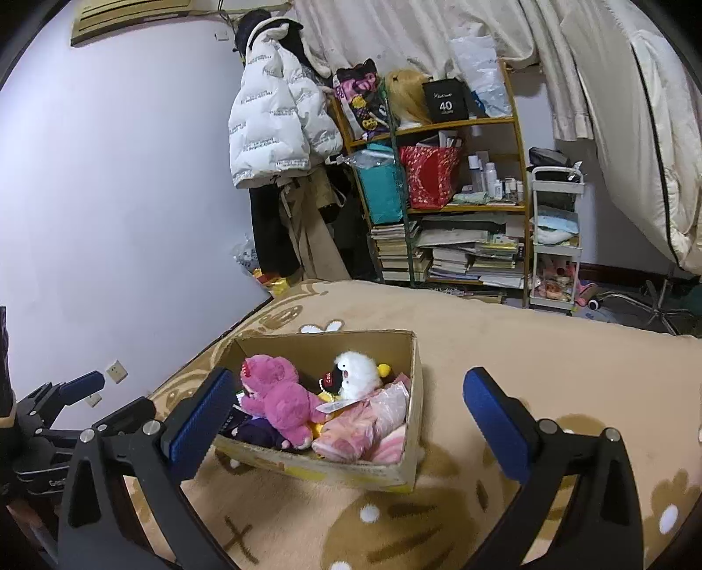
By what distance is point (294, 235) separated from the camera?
4.004 feet

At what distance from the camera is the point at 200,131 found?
1058 millimetres

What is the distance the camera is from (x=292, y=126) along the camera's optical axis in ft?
2.71

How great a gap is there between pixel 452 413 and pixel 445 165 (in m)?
0.90

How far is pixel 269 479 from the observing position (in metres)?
0.27

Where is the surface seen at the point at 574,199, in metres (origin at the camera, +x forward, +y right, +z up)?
(0.788, 0.937, 0.382)

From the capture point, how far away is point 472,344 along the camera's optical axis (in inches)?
14.84

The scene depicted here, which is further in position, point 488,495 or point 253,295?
point 253,295

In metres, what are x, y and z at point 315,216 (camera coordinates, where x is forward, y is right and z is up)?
(1.195, -0.154, 0.337)

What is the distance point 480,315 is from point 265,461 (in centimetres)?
39.4

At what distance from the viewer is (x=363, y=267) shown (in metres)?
1.35

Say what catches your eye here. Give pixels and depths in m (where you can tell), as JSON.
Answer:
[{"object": "pink bear", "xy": [281, 399], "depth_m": 0.261}, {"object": "white trolley", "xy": [555, 251], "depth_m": 0.763}, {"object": "box", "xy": [412, 412]}]

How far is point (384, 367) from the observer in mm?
301

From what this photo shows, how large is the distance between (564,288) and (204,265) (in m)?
1.65

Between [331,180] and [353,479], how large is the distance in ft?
4.01

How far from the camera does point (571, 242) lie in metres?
0.72

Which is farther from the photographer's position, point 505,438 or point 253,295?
point 253,295

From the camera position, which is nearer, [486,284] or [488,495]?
[488,495]
